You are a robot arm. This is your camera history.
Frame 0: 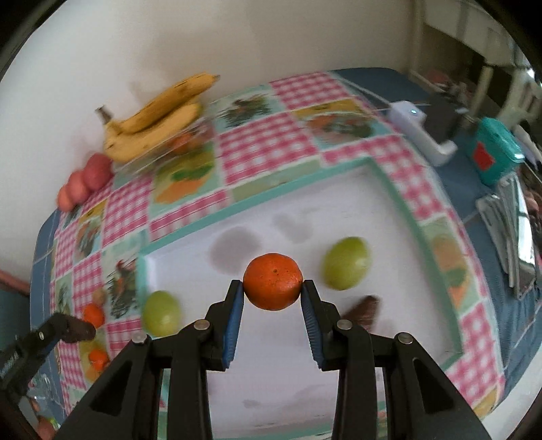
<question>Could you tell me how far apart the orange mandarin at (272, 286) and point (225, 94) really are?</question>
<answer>about 41.2 cm</answer>
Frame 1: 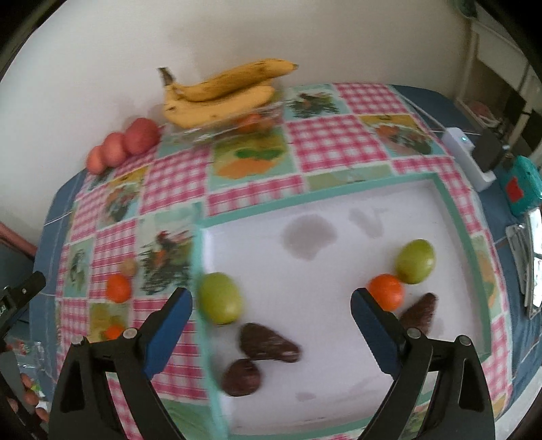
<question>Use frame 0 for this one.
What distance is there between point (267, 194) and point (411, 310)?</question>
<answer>about 18.8 cm</answer>
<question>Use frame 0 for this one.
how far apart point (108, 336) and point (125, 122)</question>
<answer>about 34.0 cm</answer>
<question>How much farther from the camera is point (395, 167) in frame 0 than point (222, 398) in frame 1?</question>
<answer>6.3 cm</answer>
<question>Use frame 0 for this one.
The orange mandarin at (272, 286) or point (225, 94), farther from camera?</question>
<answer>point (225, 94)</answer>
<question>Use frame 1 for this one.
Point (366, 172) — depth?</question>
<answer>about 23.0 cm</answer>
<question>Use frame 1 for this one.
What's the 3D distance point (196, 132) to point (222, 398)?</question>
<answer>about 33.0 cm</answer>
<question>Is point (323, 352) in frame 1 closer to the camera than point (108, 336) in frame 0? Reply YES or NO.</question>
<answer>YES</answer>
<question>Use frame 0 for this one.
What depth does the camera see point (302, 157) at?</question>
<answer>about 24.2 cm</answer>
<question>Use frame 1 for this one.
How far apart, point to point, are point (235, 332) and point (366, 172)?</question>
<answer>about 23.6 cm</answer>
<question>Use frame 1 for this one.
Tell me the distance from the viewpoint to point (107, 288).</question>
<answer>about 20.5 cm</answer>
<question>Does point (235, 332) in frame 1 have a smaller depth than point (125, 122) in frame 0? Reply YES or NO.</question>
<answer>YES</answer>
